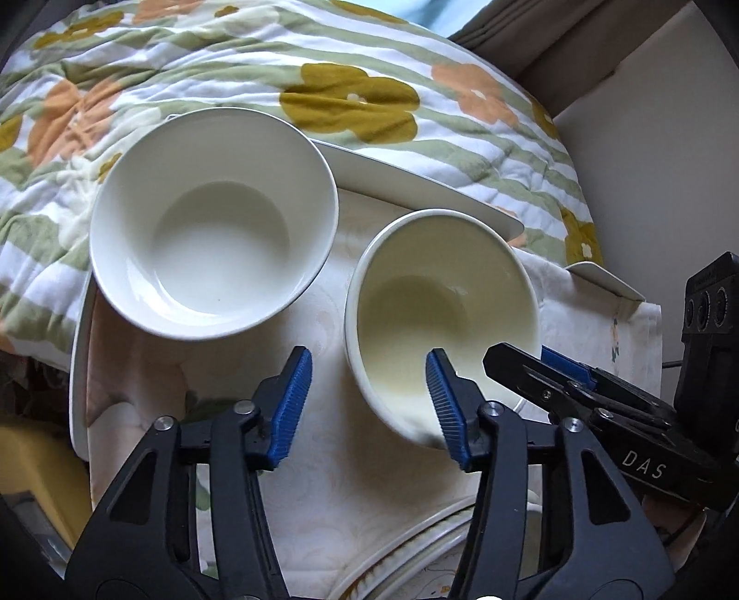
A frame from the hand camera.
### is there a cream bowl here
True or false?
true

### i need the depth for the white bowl at (x=213, y=217)
It may not be in the frame, in which case answer 'None'.
about 149 mm

